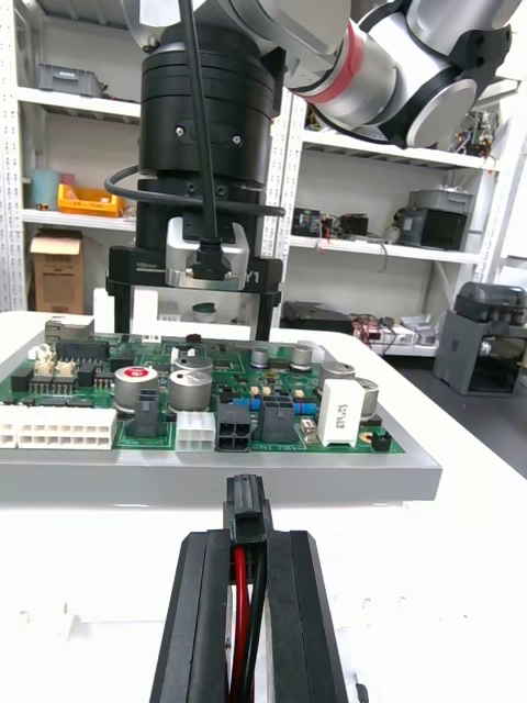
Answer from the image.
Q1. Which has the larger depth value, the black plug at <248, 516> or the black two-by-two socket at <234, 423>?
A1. The black two-by-two socket is further.

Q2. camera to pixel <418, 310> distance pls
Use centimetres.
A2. Estimated at 302.0 centimetres.

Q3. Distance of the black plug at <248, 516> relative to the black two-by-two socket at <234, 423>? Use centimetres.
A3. Roughly 5.3 centimetres.

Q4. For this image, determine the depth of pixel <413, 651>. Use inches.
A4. Approximately 9.2 inches.

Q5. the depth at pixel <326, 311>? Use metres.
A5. 2.739 metres, roughly.

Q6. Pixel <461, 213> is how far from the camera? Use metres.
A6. Pixel <461, 213> sits about 2.562 metres away.

